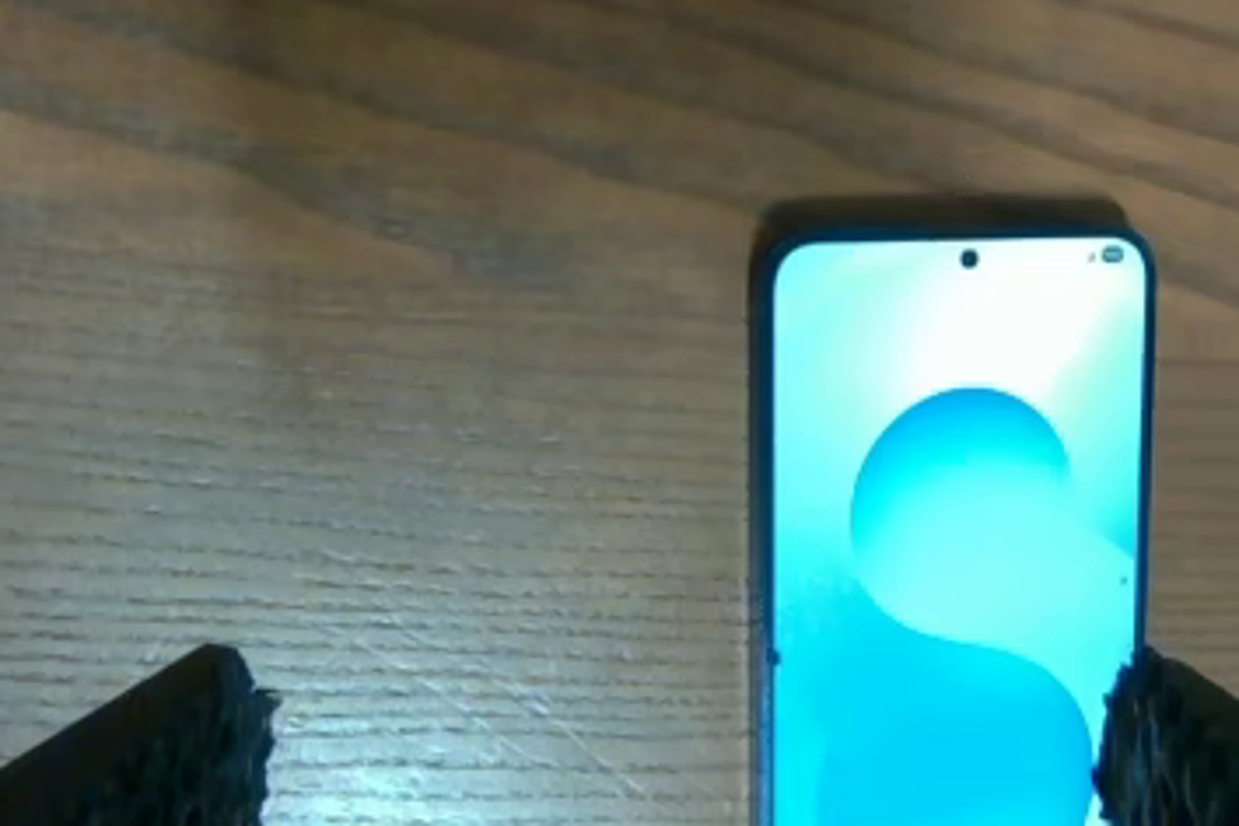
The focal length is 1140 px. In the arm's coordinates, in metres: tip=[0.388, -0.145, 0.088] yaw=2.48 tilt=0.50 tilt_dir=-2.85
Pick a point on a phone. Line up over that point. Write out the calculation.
Phone: at (953, 334)
Spot straight below the gripper: (507, 485)
Error right in the picture ≈ 0.077 m
Error up in the picture ≈ 0.025 m
Picture right, in the arm's axes = (cos(yaw), sin(yaw)) = (cos(2.48), sin(2.48)) = (-0.789, 0.614)
Picture up, in the arm's axes = (-sin(yaw), cos(yaw)) = (-0.614, -0.789)
Move = error right × picture right + error up × picture up = 0.077 × (-0.789, 0.614) + 0.025 × (-0.614, -0.789) = (-0.076, 0.028) m
Goal = tip + move = (0.388, -0.145) + (-0.076, 0.028) = (0.312, -0.117) m
Length of the move = √((-0.076)² + 0.028²) = 0.081 m
Lined up before moving (within 0.02 m)? 0.081 ≥ 0.02, so no
